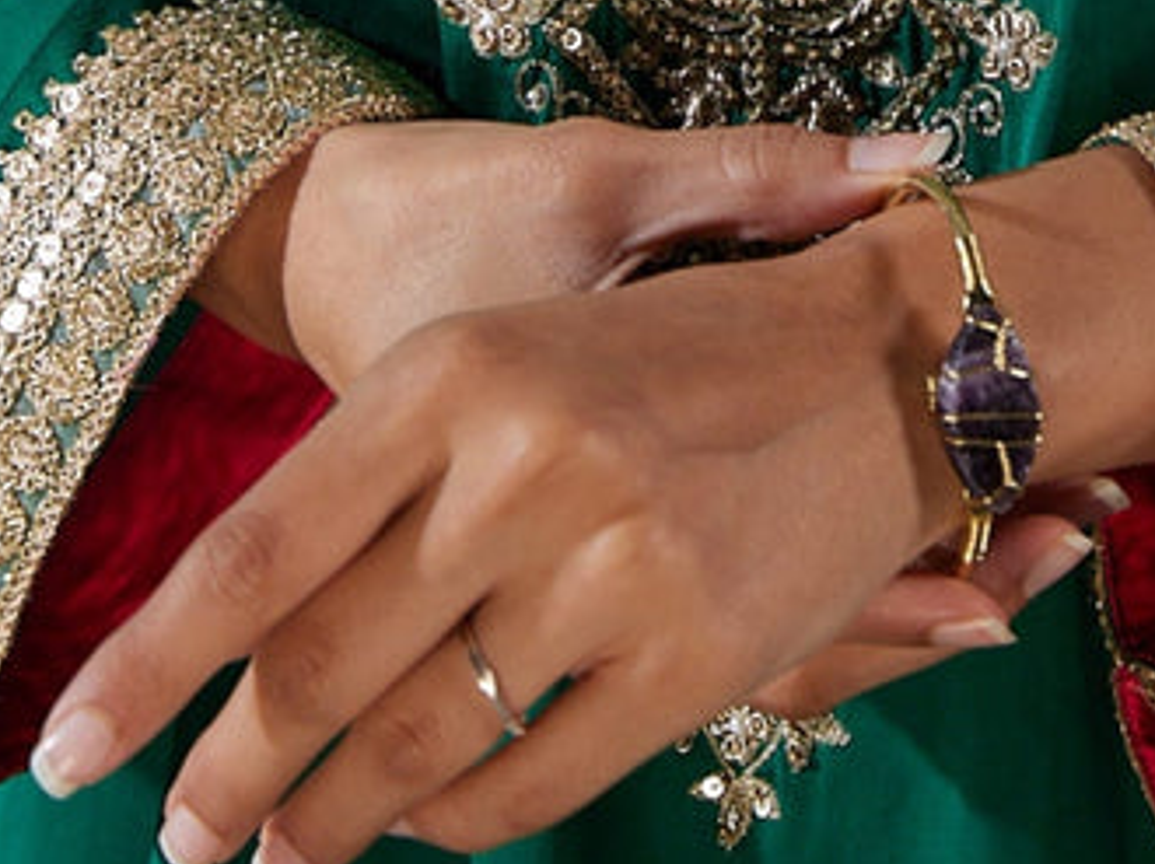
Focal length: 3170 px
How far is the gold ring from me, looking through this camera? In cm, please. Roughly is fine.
48 cm.
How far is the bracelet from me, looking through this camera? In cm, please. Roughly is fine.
49 cm.
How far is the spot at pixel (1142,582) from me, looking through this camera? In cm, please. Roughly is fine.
59 cm.
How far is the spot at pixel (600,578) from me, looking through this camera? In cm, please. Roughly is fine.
46 cm.
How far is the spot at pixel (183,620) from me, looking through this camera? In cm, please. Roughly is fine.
46 cm.
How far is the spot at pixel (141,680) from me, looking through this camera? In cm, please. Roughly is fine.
47 cm.
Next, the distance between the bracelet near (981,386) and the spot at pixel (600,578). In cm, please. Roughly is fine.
7 cm.
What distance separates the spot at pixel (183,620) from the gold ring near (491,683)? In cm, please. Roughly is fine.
5 cm.
